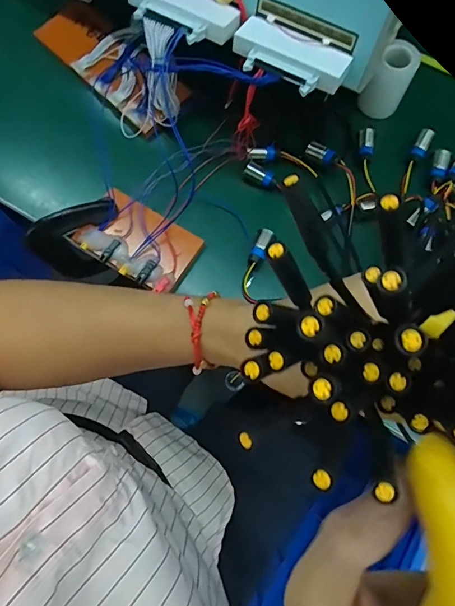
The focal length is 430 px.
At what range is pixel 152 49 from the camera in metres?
0.375

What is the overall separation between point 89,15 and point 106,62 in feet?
0.259

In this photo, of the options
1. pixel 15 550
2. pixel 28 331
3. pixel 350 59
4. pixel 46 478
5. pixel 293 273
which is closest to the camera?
pixel 293 273

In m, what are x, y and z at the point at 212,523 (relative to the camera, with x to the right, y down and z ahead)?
(-0.016, 0.228, 0.443)

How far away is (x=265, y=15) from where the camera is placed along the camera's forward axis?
37.5cm

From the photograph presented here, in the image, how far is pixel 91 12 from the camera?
20.62 inches

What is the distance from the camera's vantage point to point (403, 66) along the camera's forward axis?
0.427m

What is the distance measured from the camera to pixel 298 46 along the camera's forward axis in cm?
36.6

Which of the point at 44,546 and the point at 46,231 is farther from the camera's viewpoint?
the point at 46,231

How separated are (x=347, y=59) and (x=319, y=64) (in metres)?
0.026

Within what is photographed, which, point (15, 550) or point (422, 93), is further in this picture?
point (422, 93)

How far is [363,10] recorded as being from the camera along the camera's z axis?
0.338 metres

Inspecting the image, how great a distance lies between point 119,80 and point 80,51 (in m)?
0.065

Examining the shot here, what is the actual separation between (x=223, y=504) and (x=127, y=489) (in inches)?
9.06

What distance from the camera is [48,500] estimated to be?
0.720 feet

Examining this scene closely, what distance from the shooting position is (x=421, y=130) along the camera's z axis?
18.22 inches

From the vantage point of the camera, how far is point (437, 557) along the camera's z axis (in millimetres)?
130

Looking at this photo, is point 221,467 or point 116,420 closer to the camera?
point 116,420

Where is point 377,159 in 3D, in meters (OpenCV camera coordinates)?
(0.162, -0.155, 0.462)

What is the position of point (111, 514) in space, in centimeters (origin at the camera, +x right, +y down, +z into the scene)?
(-6.8, 12.3, 24.9)

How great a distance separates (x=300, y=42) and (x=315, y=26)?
19 mm

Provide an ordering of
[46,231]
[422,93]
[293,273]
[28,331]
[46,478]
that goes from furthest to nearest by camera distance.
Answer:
[422,93], [46,231], [28,331], [46,478], [293,273]

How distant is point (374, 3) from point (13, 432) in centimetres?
39.1
